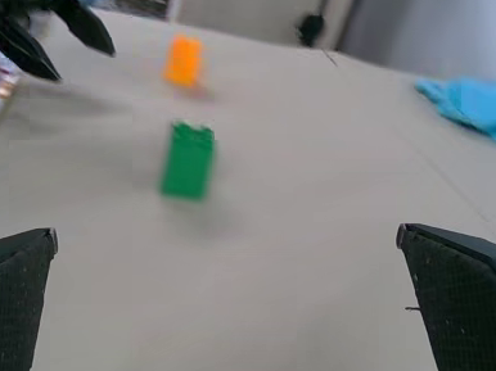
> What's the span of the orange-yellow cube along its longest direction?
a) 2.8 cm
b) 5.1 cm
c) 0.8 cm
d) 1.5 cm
b)
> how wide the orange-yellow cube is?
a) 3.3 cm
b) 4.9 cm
a)
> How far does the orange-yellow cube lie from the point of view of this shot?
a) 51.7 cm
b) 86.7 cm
a)
